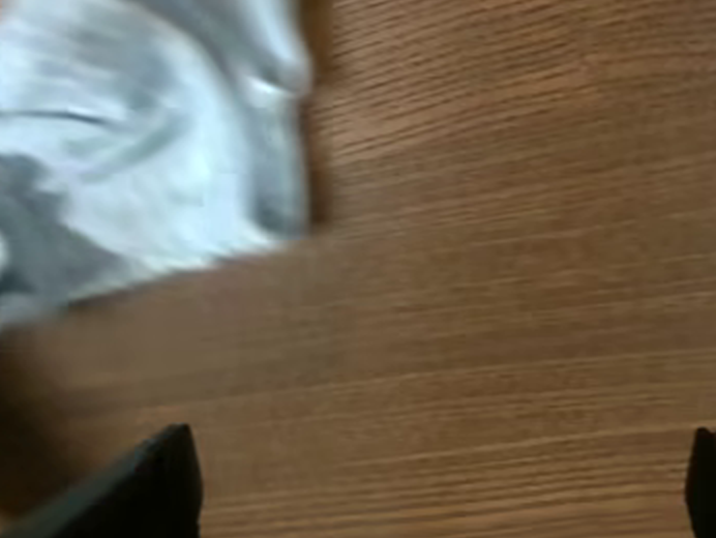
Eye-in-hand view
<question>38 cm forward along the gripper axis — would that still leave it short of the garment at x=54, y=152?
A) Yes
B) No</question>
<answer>B)</answer>
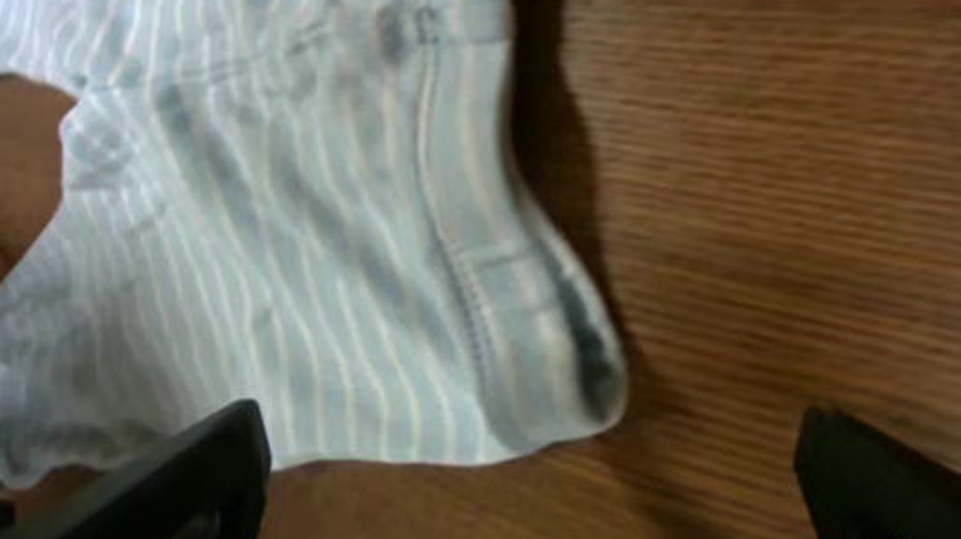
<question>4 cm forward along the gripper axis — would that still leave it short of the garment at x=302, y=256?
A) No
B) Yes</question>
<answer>B)</answer>
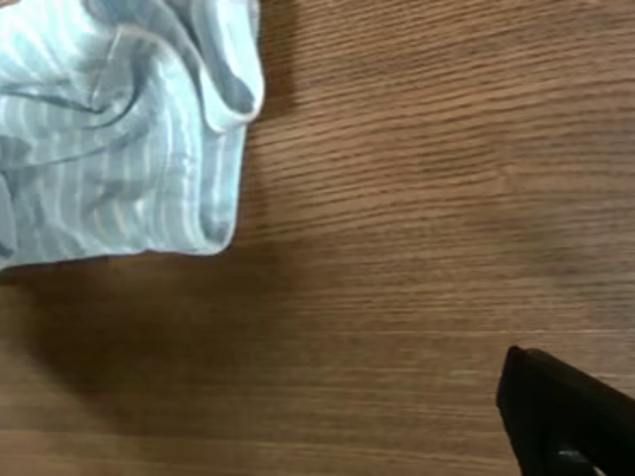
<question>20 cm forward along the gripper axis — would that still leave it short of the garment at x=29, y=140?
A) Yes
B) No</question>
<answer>B)</answer>
